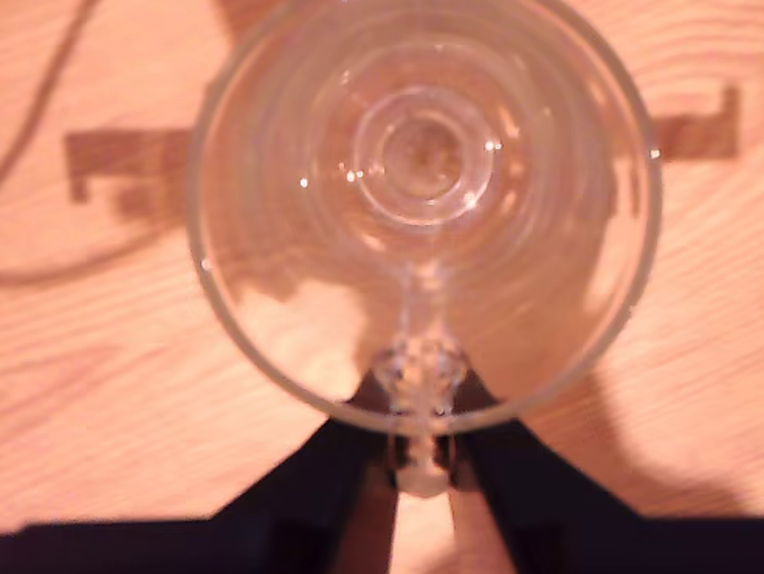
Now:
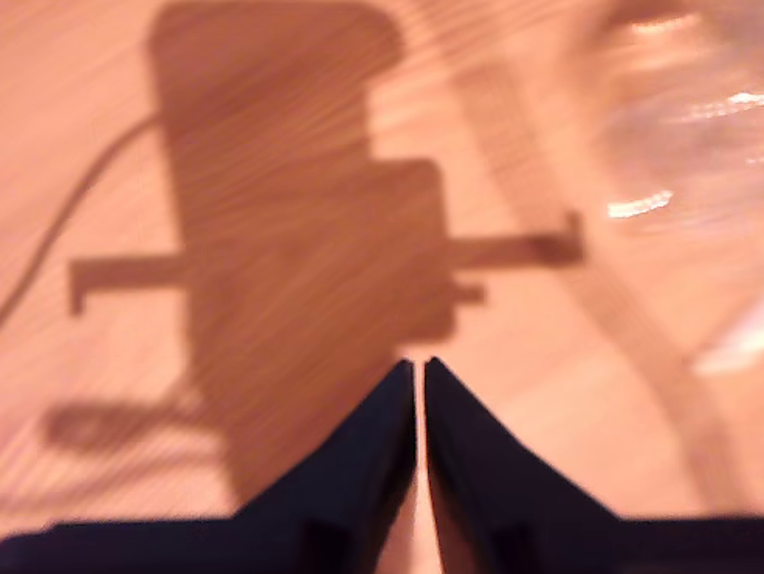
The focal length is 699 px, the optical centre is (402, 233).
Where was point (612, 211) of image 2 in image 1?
out of view
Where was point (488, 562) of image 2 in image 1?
on the gripper
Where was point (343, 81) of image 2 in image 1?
out of view
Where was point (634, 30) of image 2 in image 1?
out of view
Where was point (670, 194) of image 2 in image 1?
out of view
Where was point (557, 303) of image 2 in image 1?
out of view
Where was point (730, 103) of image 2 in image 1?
out of view
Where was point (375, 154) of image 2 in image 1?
out of view
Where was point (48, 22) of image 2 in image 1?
out of view
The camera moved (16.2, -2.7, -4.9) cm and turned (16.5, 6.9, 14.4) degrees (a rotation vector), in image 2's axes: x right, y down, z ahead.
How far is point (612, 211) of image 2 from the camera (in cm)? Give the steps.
In image 1: out of view, so can't triangulate
Estimated depth ≈ 27.7 cm
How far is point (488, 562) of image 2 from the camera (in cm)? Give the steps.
In image 1: it moves with the camera, so can't triangulate
Estimated depth ≈ 7.5 cm
